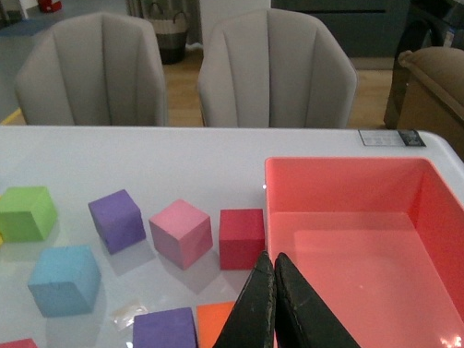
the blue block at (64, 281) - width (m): 0.088
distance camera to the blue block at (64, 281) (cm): 41.9
